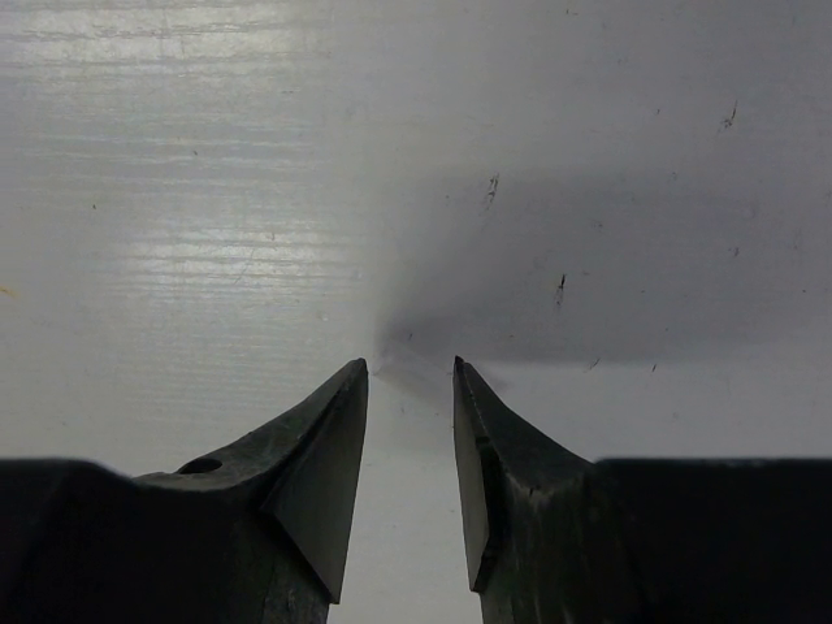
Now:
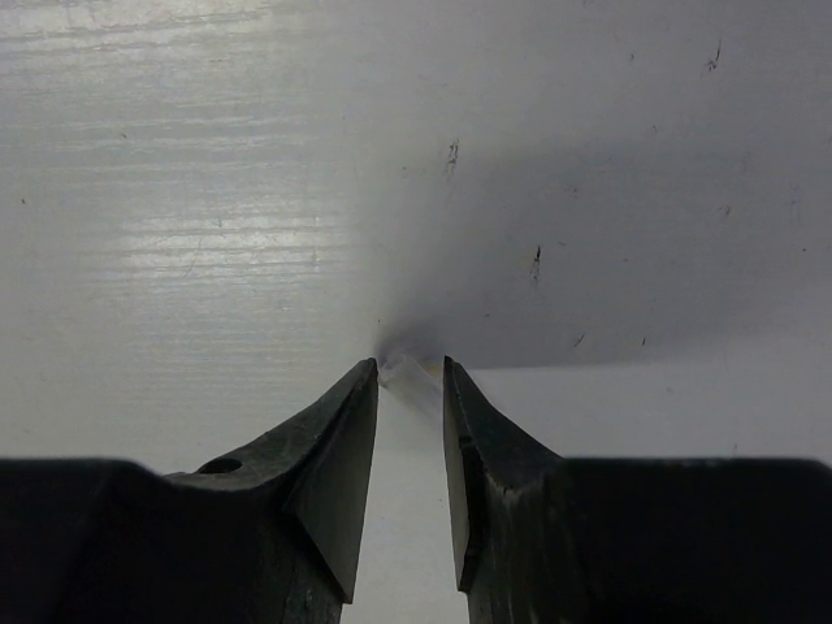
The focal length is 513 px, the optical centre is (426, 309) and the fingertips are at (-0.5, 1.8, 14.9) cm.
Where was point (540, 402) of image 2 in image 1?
[551, 413]
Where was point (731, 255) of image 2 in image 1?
[738, 292]
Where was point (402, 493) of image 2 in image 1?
[407, 495]
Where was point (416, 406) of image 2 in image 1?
[424, 407]
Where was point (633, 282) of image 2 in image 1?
[648, 312]
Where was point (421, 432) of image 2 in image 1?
[428, 433]
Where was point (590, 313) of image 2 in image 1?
[607, 338]
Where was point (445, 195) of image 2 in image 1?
[480, 223]
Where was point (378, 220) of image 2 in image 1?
[412, 240]
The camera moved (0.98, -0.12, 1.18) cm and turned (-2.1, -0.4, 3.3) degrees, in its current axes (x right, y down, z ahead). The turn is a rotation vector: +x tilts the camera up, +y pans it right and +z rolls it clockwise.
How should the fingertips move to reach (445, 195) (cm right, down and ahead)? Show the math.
Same point in image 1: (480, 223)
Lens distortion: small
Corrected for the turn = (480, 223) rotated by (2.1, 0.4, -3.3) degrees = (478, 200)
Disparity in x = 478 - 445 = 33 px
Pixels from centre = 478 - 426 = 52 px
Depth = (focal length × move right - pixels from centre × move ahead) / disparity = (513 × 0.98 - 52 × 1.18) / 33 = (502.74 - 61.36) / 33 = 441.38 / 33 = 13.4 cm
Right of the camera = (x - centre x) × depth / focal length = (445 - 426) × 13.4 / 513 = 0.5 cm
Down from the camera = (y - centre y) × depth / focal length = (195 - 309) × 13.4 / 513 = -3.0 cm
From the fingertips = (right, down, depth) - fingertips = (0.5, -3.0, 13.4) - (-0.5, 1.8, 14.9) = (1.0, -4.8, -1.5) cm
Would closing now pinch that exact spot? no
